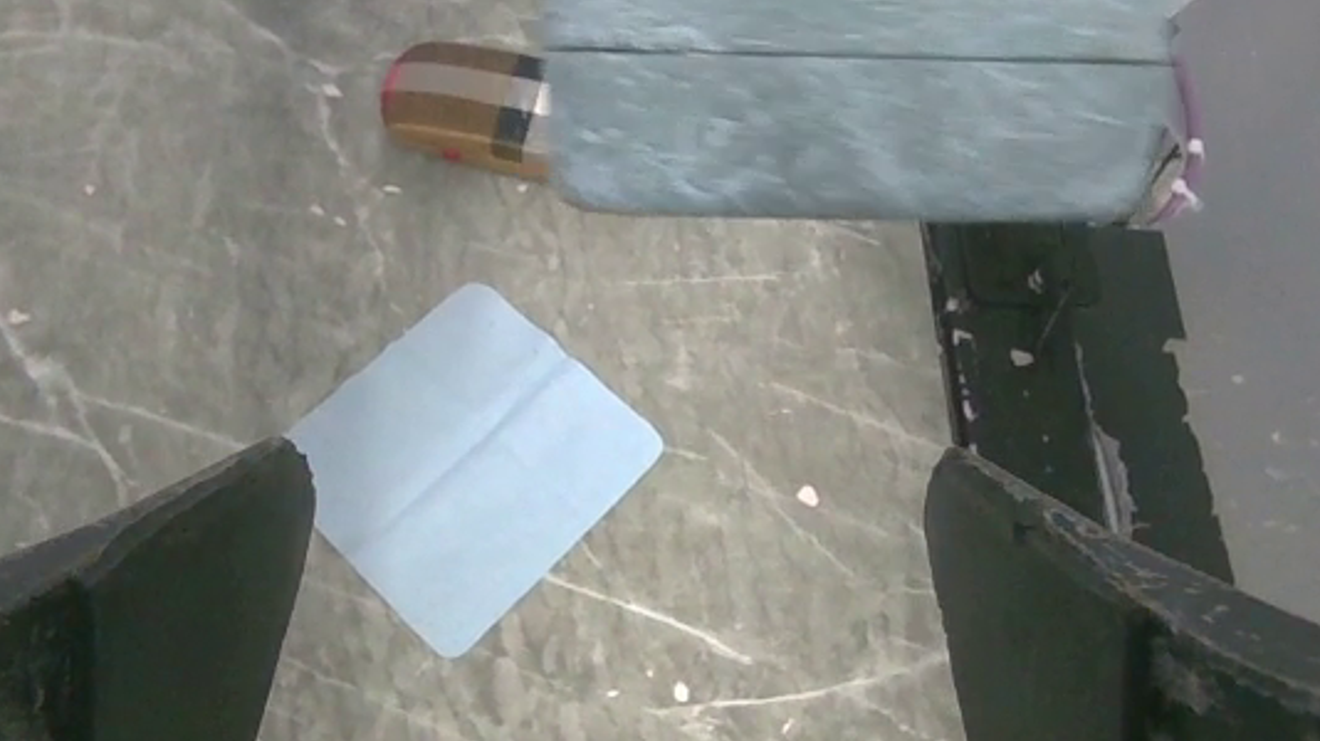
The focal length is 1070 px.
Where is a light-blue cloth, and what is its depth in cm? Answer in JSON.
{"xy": [470, 443], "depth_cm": 49.6}
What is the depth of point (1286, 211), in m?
0.588
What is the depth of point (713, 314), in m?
0.537
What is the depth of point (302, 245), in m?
0.539
